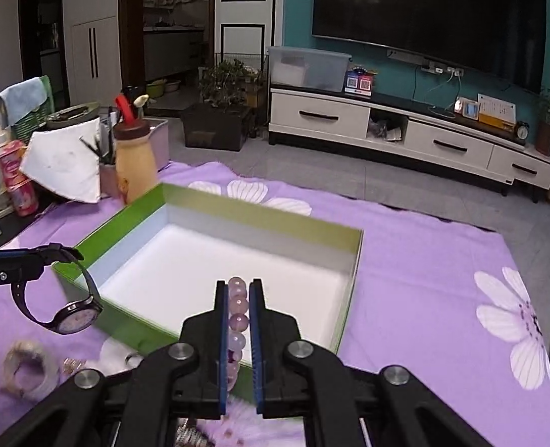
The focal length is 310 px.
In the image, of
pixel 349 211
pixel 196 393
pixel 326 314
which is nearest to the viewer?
pixel 196 393

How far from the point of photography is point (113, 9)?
193.4cm

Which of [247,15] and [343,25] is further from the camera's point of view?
[247,15]

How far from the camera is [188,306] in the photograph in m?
0.329

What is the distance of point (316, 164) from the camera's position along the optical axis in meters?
1.789

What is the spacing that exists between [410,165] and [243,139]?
108.4 centimetres

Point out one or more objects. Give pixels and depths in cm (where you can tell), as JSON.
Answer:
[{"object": "cream watch", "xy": [25, 369], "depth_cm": 21.6}, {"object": "purple flowered cloth", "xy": [422, 286], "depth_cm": 38.4}, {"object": "pink bead bracelet", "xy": [237, 327]}]

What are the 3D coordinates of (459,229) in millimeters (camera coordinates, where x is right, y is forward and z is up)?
(348, 508, -14)

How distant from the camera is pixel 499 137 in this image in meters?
1.506

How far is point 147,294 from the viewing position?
1.100 feet

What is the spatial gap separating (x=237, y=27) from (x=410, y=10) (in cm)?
119.0

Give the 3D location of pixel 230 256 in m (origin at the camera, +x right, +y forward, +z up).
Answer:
(-0.059, 0.406, -0.044)

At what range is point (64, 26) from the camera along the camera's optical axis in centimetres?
208.1

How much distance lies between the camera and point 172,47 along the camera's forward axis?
9.863ft

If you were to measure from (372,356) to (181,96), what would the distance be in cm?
346.8

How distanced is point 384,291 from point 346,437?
35.4cm

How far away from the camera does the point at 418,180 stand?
68.93 inches

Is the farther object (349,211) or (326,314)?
(349,211)
